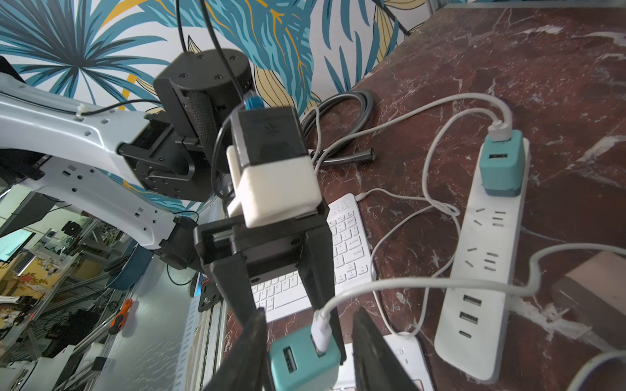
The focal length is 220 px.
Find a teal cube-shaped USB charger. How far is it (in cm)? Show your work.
Pixel: (503, 158)
Opposite edges: (502, 141), (502, 196)
Apparent size = 196 − 141 = 55 px
Actual size ≈ 5.0 cm
Depth = focal length × actual size ÷ apparent size = 220 × 5.0 ÷ 55 = 20.0 cm
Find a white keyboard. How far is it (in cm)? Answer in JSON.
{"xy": [281, 294], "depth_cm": 35.4}
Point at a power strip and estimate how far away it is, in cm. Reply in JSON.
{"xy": [470, 336], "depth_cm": 17.9}
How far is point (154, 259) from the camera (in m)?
0.827
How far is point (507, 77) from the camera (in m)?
0.313
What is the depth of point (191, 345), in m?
0.429
